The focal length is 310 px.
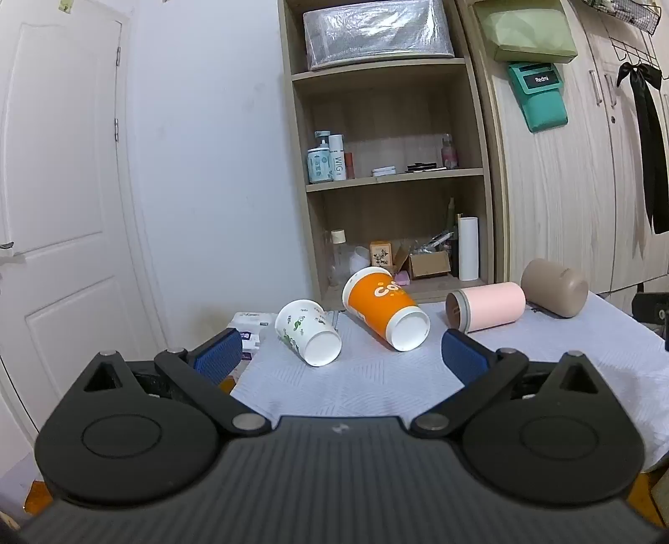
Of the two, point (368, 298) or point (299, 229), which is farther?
point (299, 229)

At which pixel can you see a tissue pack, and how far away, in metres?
(250, 324), 1.027 metres

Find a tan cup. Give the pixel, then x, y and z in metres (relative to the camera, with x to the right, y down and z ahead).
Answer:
[552, 293], at (0.326, 0.052, 0.391)

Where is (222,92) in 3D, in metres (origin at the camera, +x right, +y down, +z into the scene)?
(-0.476, -0.687, 1.086)

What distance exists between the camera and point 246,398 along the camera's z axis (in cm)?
32.4

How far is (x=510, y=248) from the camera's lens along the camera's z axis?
0.695m

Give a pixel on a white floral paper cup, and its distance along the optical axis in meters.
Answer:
(308,337), 0.371 meters

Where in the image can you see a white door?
(63,209)

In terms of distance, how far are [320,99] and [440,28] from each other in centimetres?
47.2

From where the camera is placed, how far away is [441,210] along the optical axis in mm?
1024

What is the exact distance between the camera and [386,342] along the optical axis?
42.4cm

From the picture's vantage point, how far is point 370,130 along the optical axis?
38.86 inches

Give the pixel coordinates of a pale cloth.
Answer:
(356, 384)

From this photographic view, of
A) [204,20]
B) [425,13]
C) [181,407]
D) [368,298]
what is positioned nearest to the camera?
[181,407]

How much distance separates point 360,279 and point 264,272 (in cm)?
84.2

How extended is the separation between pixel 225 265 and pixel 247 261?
10.4 cm

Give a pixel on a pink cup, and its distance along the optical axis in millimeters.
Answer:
[488,311], 392 millimeters

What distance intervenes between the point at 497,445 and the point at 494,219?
0.805 m

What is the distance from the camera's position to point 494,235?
2.505 feet

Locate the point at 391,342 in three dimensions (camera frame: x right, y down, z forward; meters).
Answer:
(0.068, 0.105, 0.386)

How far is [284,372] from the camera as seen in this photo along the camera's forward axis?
1.237ft

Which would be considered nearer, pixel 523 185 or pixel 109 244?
pixel 523 185

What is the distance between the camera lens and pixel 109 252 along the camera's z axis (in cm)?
102.4
